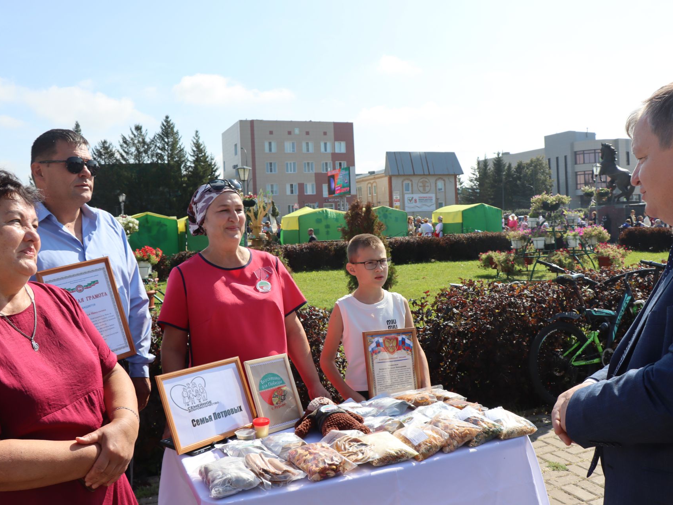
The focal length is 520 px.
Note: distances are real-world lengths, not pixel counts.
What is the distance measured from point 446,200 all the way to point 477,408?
71212 millimetres

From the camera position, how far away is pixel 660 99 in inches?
59.9

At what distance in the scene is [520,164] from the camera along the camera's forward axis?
253 ft

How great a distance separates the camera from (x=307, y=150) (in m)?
72.9

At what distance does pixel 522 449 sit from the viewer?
220cm

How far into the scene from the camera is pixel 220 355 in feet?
8.60

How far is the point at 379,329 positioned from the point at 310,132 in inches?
2833

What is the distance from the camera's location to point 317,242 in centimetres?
2199

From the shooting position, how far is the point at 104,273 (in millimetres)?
2565

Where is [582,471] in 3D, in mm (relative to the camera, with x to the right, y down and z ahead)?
(1967, 1749, 4133)

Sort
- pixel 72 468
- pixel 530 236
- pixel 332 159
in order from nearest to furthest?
pixel 72 468 < pixel 530 236 < pixel 332 159

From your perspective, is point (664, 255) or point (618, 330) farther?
point (664, 255)

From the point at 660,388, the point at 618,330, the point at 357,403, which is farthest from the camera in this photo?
the point at 618,330

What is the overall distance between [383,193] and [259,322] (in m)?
70.9

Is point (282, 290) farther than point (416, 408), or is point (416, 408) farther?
point (282, 290)

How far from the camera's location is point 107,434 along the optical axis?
182 centimetres

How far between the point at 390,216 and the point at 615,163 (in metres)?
11.9

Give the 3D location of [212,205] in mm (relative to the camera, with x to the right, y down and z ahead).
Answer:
(-673, -254, 2795)

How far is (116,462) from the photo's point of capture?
1.82 metres

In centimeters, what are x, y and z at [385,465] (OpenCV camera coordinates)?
(18, 80, 195)

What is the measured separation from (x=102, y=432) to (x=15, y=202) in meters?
0.89

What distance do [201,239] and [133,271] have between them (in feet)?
76.2

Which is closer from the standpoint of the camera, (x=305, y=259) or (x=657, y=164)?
(x=657, y=164)
